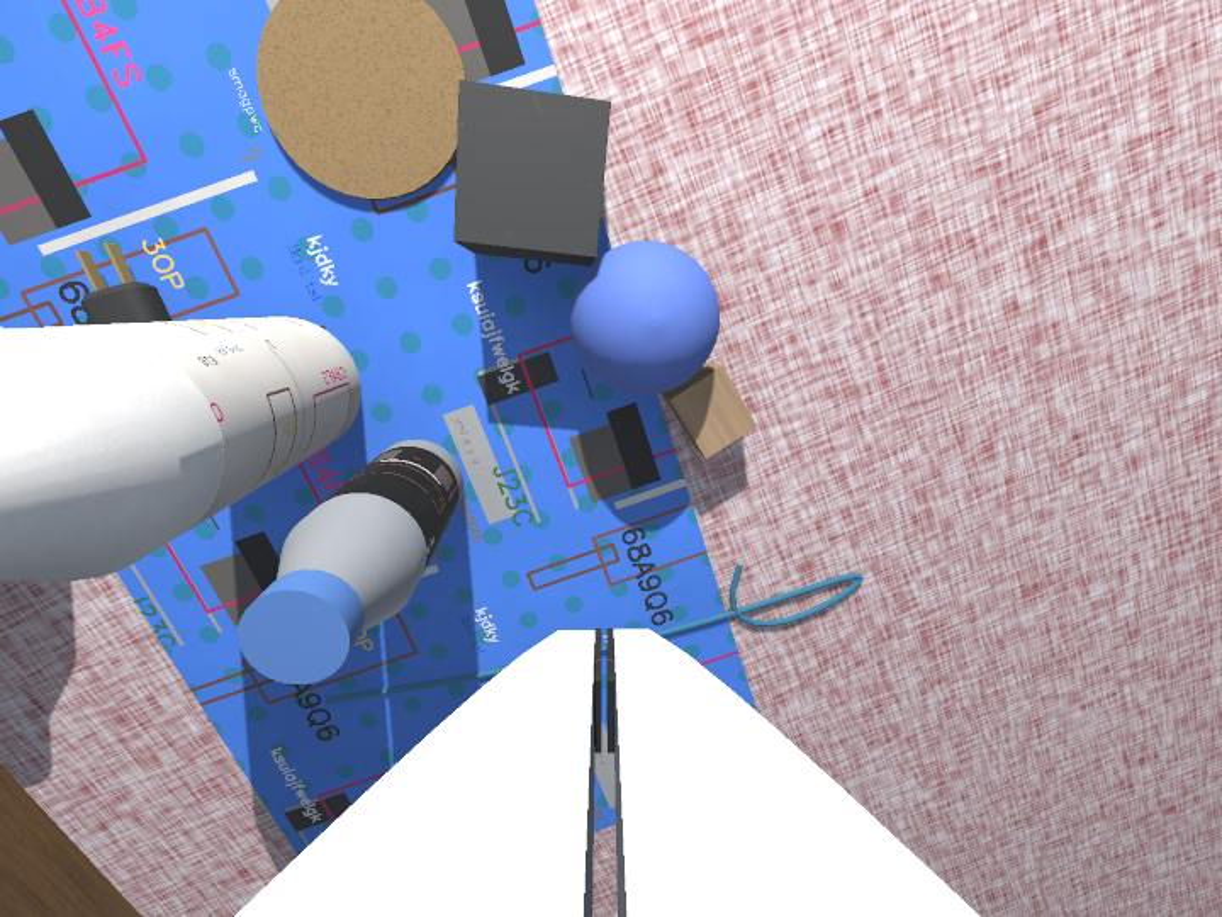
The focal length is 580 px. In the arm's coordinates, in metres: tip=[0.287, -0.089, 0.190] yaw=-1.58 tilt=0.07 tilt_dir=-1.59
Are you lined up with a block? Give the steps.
Block: pixel (710, 410)
Where the gripper would land: (575, 425)
Error right in the image ≈ 0.065 m
Error up in the image ≈ 0.012 m
Image right, in the arm's axes = (cos(yaw), sin(yaw)) = (cos(-1.58), sin(-1.58)) = (-0.009, -1.000)
Image up, in the arm's axes = (-sin(yaw), cos(yaw)) = (1.000, -0.009)
Move = error right · image right + error up · image up = 0.065 · (-0.009, -1.000) + 0.012 · (1.000, -0.009) = (0.011, -0.065) m
Target = tip + move = (0.287, -0.089) + (0.011, -0.065) = (0.298, -0.154) m
Length of the move = √(0.011² + (-0.065)²) = 0.066 m
Lined up (within 0.02 m)? 0.066 ≥ 0.02, so no
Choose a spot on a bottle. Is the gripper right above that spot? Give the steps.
Bottle: pixel (352, 562)
Where the gripper would land: (575, 425)
Error right in the image ≈ -0.074 m
Error up in the image ≈ -0.018 m
Image right, in the arm's axes = (cos(yaw), sin(yaw)) = (cos(-1.58), sin(-1.58)) = (-0.009, -1.000)
Image up, in the arm's axes = (-sin(yaw), cos(yaw)) = (1.000, -0.009)
Move = error right · image right + error up · image up = -0.074 · (-0.009, -1.000) + (-0.018) · (1.000, -0.009) = (-0.017, 0.074) m
Target = tip + move = (0.287, -0.089) + (-0.017, 0.074) = (0.270, -0.015) m
Length of the move = √((-0.017)² + 0.074²) = 0.076 m
Lined up (within 0.02 m)? 0.076 ≥ 0.02, so no
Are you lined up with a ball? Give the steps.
Ball: pixel (645, 318)
Where the gripper would land: (575, 425)
Error right in the image ≈ 0.026 m
Error up in the image ≈ 0.056 m
Image right, in the arm's axes = (cos(yaw), sin(yaw)) = (cos(-1.58), sin(-1.58)) = (-0.009, -1.000)
Image up, in the arm's axes = (-sin(yaw), cos(yaw)) = (1.000, -0.009)
Move = error right · image right + error up · image up = 0.026 · (-0.009, -1.000) + 0.056 · (1.000, -0.009) = (0.056, -0.027) m
Target = tip + move = (0.287, -0.089) + (0.056, -0.027) = (0.343, -0.116) m
Length of the move = √(0.056² + (-0.027)²) = 0.062 m
Lined up (within 0.02 m)? 0.062 ≥ 0.02, so no
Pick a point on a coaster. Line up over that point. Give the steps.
Coaster: pixel (362, 92)
Where the gripper would land: (575, 425)
Error right in the image ≈ -0.091 m
Error up in the image ≈ 0.150 m
Image right, in the arm's axes = (cos(yaw), sin(yaw)) = (cos(-1.58), sin(-1.58)) = (-0.009, -1.000)
Image up, in the arm's axes = (-sin(yaw), cos(yaw)) = (1.000, -0.009)
Move = error right · image right + error up · image up = -0.091 · (-0.009, -1.000) + 0.150 · (1.000, -0.009) = (0.151, 0.090) m
Target = tip + move = (0.287, -0.089) + (0.151, 0.090) = (0.438, 0.001) m
Length of the move = √(0.151² + 0.090²) = 0.176 m
Lined up to begin with (within 0.02 m)? 0.176 ≥ 0.02, so no
